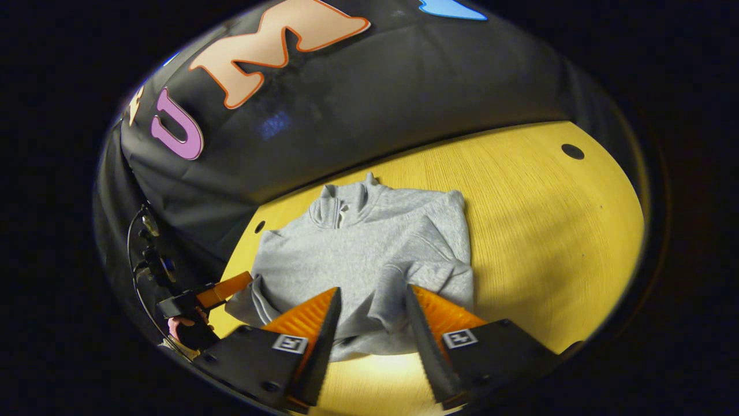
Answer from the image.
How far off is the sweatshirt seen at <358, 249> from whoever took this picture?
0.254 m.
How much farther off is the point at <385, 341> than the point at <321, 307>?
0.027 m.
Estimate depth: the point at <263, 242>.
0.359 m.
What is the distance between the camera and the point at <420, 168>?
0.330 m.
How far off is the point at <497, 316> from whoever took this picture?
0.122 m.
